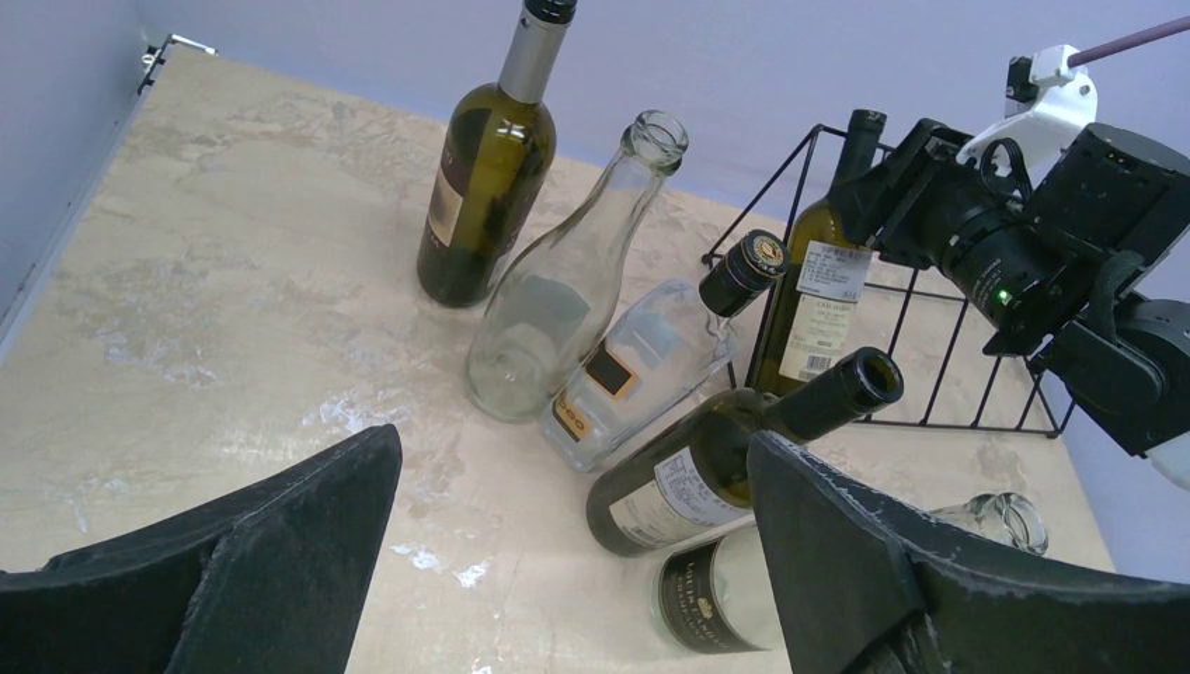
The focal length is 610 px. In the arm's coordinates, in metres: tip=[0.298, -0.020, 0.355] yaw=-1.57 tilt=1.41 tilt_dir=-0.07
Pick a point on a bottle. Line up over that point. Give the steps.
Bottle: at (821, 294)
Spot straight below the gripper: (404, 617)
Offset right in the image ≈ 0.298 m
Offset up in the image ≈ 0.258 m
Image right, in the arm's axes = (cos(yaw), sin(yaw)) = (cos(-1.57), sin(-1.57)) = (0.001, -1.000)
Image up, in the arm's axes = (-sin(yaw), cos(yaw)) = (1.000, 0.001)
Move = offset right × image right + offset up × image up = 0.298 × (0.001, -1.000) + 0.258 × (1.000, 0.001) = (0.258, -0.298) m
Goal = tip + move = (0.298, -0.020) + (0.258, -0.298) = (0.556, -0.318) m
Length of the move = √(0.258² + (-0.298)²) = 0.394 m
Already lined up (within 0.02 m)? 0.394 ≥ 0.02, so no
